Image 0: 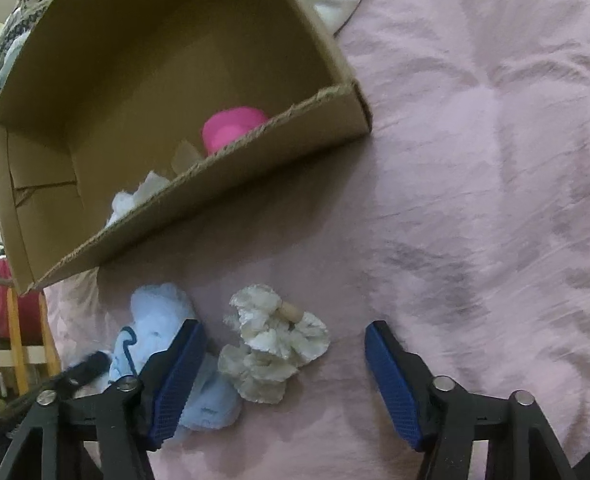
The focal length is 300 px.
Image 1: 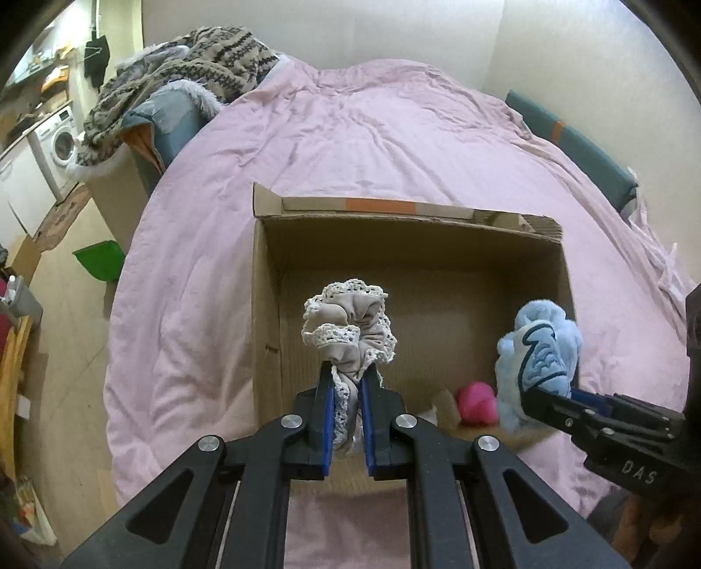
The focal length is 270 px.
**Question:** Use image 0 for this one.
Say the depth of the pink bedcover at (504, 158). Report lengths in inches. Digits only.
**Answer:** 4.1

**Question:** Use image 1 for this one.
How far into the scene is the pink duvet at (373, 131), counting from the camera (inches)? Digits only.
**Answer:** 26.7

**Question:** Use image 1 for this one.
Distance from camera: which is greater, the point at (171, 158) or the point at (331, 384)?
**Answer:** point at (171, 158)

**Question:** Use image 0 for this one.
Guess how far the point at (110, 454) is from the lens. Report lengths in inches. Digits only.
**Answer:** 1.7

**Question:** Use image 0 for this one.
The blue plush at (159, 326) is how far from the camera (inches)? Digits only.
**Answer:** 4.9

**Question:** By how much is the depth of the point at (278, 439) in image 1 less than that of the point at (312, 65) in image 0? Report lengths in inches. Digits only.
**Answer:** 3.4

